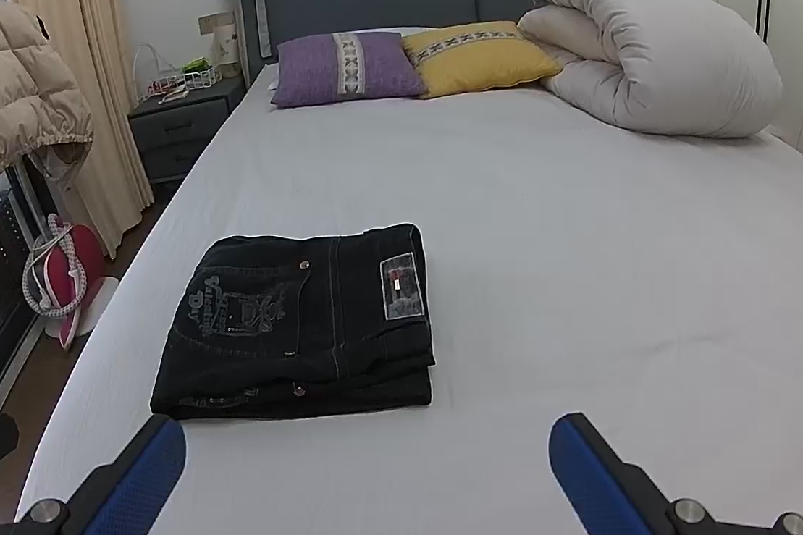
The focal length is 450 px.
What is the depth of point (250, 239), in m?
0.538
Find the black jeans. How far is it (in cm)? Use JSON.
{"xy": [303, 325], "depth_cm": 41.9}
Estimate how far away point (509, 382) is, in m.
0.374
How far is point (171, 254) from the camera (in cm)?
56.9
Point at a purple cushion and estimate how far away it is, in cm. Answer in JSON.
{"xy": [347, 68], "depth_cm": 104.5}
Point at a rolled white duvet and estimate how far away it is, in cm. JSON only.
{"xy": [662, 53], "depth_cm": 75.1}
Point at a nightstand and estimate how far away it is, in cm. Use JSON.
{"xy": [180, 133], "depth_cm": 166.8}
